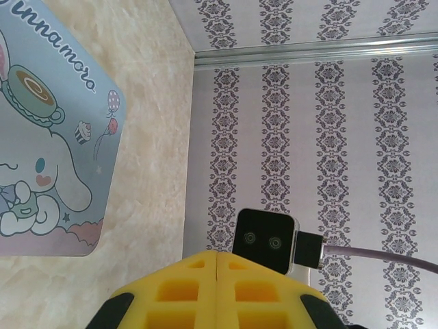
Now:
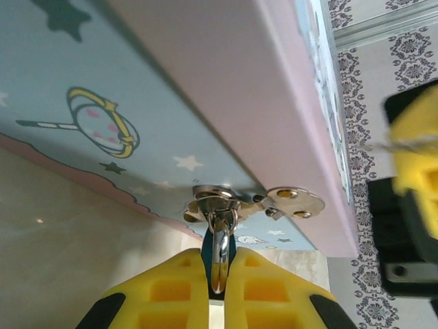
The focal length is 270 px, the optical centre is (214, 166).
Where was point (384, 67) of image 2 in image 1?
[256, 89]
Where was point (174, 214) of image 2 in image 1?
out of view
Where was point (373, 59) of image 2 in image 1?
[249, 81]
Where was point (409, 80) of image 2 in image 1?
[271, 104]
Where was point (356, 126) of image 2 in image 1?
[228, 133]
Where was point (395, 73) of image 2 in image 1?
[263, 96]
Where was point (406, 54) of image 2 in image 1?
[272, 82]
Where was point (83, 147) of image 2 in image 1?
out of view
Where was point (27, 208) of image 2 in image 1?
out of view
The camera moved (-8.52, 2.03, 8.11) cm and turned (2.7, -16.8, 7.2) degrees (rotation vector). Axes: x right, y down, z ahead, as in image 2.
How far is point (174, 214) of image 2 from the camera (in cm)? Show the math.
Same point in image 1: out of view, so can't triangulate
Estimated depth ≈ 10.2 cm
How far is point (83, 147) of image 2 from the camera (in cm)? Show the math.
Same point in image 1: out of view, so can't triangulate
Estimated depth ≈ 6.2 cm
